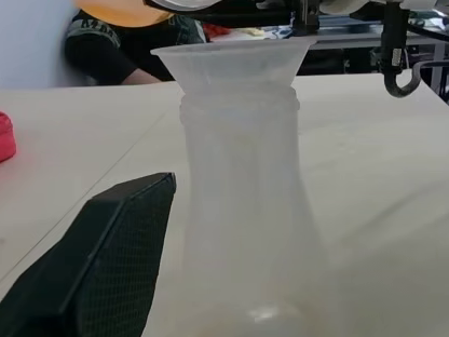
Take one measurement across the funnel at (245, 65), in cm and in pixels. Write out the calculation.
Real size ≈ 4.5 cm
Edge pixels: (168, 70), (301, 62)
Size in pixels = sqrt((301 - 168)^2 + (70 - 62)^2) = 133 px
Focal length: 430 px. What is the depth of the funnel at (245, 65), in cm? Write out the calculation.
Distance = focal length * real size / size in pixels = 430 * 4.5 / 133 = 14.5 cm
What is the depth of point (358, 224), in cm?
31.7
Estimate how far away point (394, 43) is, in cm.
28.1
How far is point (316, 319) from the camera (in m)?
0.226
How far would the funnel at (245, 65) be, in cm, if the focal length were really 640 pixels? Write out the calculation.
Distance = focal length * real size / size in pixels = 640 * 4.5 / 133 = 21.7 cm
